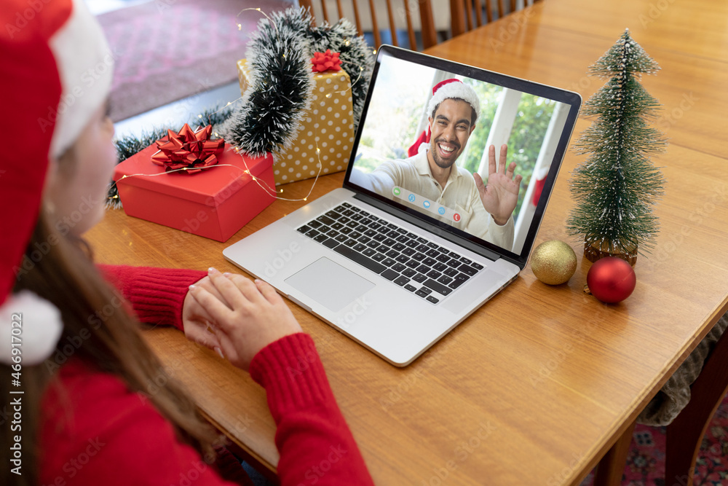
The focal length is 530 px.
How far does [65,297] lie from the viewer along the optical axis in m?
0.48

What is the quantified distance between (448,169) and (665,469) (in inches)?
38.6

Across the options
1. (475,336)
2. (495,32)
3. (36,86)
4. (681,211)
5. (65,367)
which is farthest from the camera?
(495,32)

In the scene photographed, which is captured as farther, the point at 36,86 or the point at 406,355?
the point at 406,355

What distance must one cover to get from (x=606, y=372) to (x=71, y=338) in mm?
577

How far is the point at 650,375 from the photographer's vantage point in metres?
0.63

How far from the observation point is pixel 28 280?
1.49 ft

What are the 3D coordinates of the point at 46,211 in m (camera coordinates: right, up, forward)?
(-0.26, 0.03, 0.44)

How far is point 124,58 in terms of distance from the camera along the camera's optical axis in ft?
11.1

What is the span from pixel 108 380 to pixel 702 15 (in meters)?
1.82

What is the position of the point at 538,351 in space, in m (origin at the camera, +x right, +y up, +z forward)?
(0.22, -0.13, 0.66)

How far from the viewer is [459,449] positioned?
56 cm

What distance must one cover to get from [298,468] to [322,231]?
1.33 ft

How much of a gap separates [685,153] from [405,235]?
1.98 ft

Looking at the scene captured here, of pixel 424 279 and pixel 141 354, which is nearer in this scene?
pixel 141 354

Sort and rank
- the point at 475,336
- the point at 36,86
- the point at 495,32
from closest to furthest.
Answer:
1. the point at 36,86
2. the point at 475,336
3. the point at 495,32

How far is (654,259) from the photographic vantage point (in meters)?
0.79

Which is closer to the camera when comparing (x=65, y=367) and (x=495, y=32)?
(x=65, y=367)

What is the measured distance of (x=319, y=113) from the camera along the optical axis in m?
0.96

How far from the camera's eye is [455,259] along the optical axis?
0.79 m

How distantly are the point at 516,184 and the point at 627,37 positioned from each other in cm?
24

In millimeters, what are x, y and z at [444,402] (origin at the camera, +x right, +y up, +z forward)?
(91, -180, 605)

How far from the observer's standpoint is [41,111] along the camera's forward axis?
401mm
